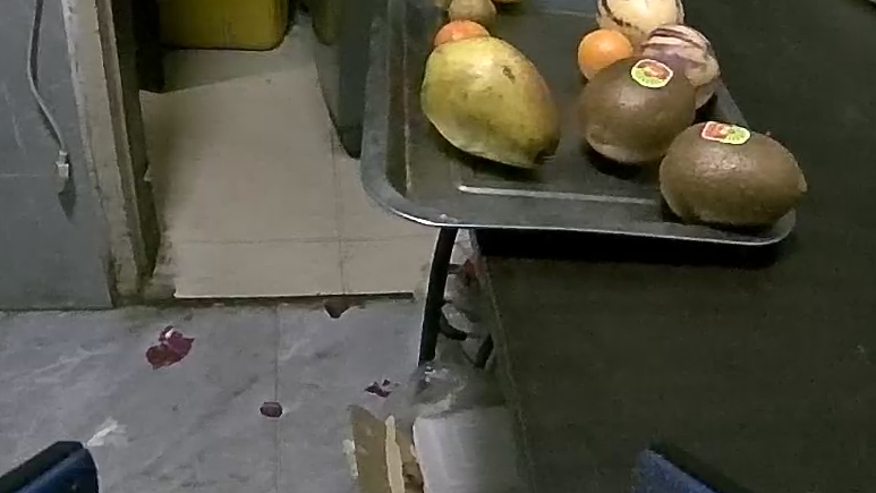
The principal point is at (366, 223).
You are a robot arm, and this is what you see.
<question>The camera defines the axes x forward, y left, z up. What's the position of the yellow mango relative to it in centimeters?</question>
<answer>(37.8, -5.3, 6.6)</answer>
